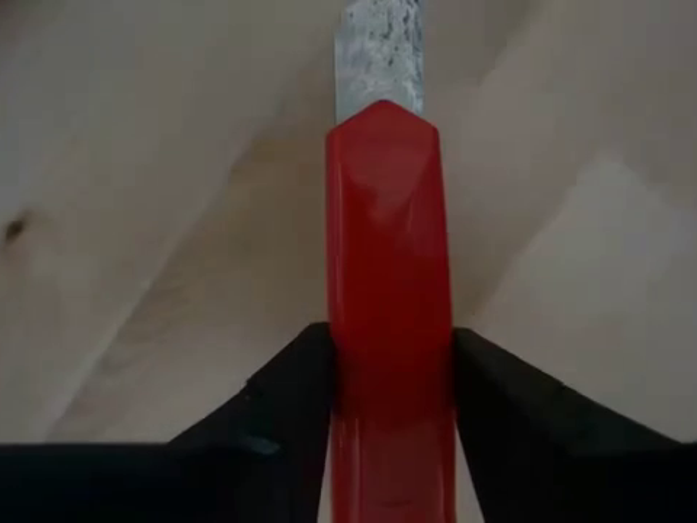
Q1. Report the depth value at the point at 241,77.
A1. It's about 12.1 centimeters away.

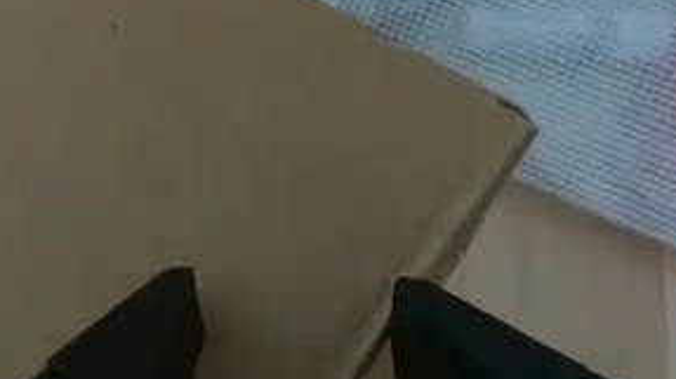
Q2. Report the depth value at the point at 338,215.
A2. It's about 12.2 centimeters away.

